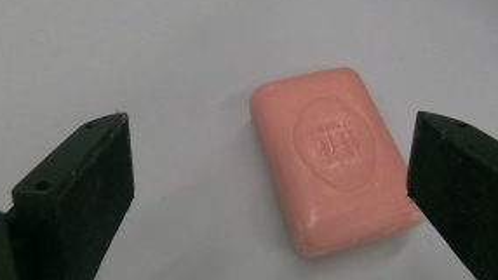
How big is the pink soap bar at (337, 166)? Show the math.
Real size ≈ 7.4 cm
Opposite edges: (308, 75), (362, 243)
Apparent size = sqrt((362 - 308)^2 + (243 - 75)^2) = 176 px
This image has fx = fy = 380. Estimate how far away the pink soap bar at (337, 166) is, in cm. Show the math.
Depth = focal length * real size / apparent size = 380 * 7.4 / 176 = 16.0 cm
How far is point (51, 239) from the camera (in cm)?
6.5
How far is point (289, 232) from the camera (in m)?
0.151
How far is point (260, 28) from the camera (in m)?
0.223
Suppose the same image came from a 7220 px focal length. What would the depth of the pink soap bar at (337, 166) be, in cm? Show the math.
Depth = focal length * real size / apparent size = 7220 * 7.4 / 176 = 303.6 cm
